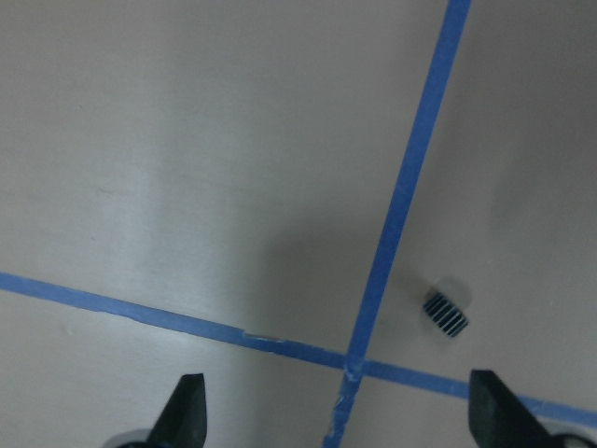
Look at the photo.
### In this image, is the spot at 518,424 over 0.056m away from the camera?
Yep

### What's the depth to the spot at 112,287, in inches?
9.2in

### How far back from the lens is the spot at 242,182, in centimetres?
21.8cm

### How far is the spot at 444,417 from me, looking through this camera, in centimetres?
24.3cm

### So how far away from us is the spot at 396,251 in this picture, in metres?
0.223m

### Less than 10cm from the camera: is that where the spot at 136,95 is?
Nope

